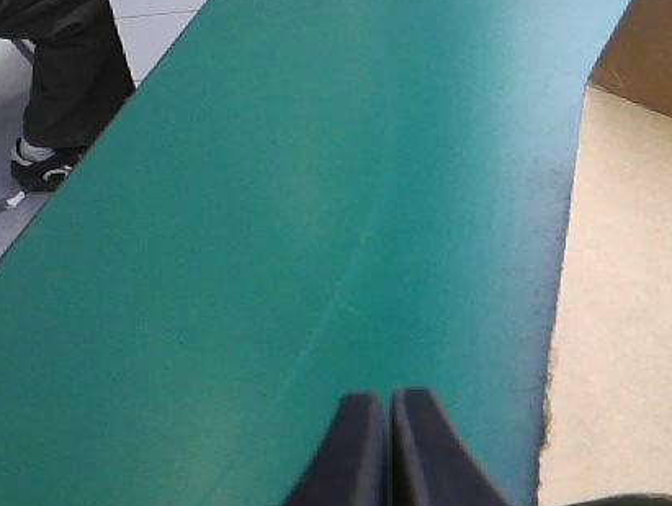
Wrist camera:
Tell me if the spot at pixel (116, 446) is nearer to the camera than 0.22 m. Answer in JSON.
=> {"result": false}
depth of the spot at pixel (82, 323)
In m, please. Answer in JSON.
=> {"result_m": 0.407}
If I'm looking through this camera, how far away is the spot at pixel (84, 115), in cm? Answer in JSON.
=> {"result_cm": 155.4}
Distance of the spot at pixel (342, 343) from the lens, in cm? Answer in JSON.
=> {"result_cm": 38.0}
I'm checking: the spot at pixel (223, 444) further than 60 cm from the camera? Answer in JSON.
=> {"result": false}
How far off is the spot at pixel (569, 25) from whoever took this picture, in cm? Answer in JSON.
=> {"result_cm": 61.3}
